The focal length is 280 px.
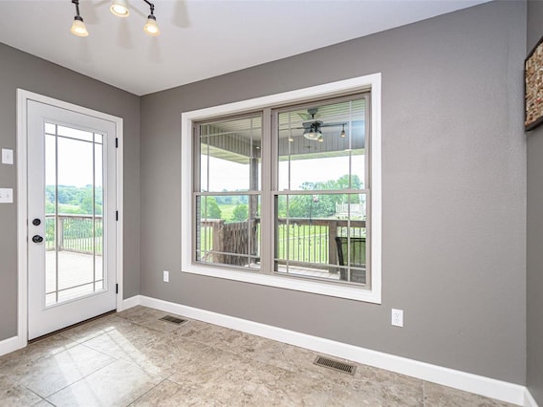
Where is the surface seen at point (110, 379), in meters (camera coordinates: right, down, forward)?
(-1.17, 1.27, 2.02)

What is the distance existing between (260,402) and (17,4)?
315cm

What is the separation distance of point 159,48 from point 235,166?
1296mm

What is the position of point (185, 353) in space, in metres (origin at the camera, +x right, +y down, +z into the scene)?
(-0.73, 1.28, 2.40)

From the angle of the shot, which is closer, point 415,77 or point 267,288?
point 415,77

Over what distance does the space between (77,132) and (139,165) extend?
792 millimetres

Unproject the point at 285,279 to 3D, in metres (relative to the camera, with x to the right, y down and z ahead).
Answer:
(0.13, 0.72, 2.70)

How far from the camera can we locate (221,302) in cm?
300

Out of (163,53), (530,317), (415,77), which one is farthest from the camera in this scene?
(163,53)

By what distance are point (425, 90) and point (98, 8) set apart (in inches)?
95.8

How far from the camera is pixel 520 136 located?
190 centimetres

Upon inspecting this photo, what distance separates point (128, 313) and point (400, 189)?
316cm

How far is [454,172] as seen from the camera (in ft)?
6.78

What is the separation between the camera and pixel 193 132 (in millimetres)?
3320

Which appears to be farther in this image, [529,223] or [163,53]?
[163,53]

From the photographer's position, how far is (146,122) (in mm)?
3543

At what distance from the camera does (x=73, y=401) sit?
1786mm

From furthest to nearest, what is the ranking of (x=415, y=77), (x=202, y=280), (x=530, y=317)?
(x=202, y=280) → (x=415, y=77) → (x=530, y=317)

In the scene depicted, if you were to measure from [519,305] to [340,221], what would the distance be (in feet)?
4.25

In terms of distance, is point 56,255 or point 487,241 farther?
point 56,255

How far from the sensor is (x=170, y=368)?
2179 mm

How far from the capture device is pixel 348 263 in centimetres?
251

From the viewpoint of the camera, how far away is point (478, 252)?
200 centimetres
